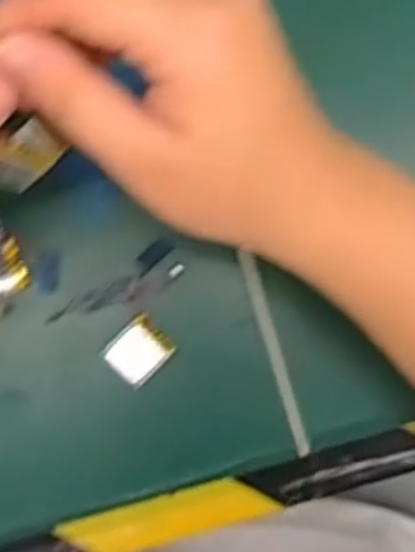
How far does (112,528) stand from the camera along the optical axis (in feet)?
1.166

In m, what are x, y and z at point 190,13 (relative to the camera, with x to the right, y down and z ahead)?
(-0.005, -0.073, 0.235)

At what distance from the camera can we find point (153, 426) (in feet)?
1.286

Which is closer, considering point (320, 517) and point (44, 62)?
point (44, 62)

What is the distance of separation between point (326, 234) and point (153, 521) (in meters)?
0.154

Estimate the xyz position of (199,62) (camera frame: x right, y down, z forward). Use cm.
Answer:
(-0.2, -6.0, 23.9)

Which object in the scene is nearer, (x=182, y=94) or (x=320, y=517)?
(x=182, y=94)

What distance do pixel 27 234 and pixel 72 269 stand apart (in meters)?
0.025

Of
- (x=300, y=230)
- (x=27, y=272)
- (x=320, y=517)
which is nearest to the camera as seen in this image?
(x=300, y=230)

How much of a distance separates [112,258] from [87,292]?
18mm

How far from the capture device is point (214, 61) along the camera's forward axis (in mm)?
239

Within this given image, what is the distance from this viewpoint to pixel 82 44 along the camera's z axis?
0.246 m

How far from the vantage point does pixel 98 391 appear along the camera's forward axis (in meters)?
0.378

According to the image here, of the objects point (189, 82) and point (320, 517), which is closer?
point (189, 82)

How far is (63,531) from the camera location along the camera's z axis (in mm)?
355

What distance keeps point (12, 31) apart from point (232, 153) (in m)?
0.074

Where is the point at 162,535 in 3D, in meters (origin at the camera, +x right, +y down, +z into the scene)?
(-0.019, 0.108, 0.358)

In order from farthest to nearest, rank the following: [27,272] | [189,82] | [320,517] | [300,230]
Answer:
[320,517] > [27,272] > [300,230] > [189,82]

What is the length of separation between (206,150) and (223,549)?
0.295 meters

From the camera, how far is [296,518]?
50.0cm

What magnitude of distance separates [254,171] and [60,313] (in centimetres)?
13.8

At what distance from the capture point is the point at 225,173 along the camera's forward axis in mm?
257

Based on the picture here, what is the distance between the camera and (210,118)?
246 mm
